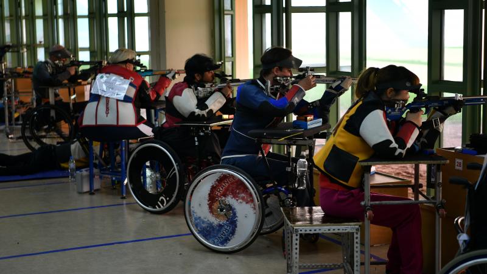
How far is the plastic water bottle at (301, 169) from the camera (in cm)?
416.4
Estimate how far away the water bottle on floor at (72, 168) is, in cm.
718.4
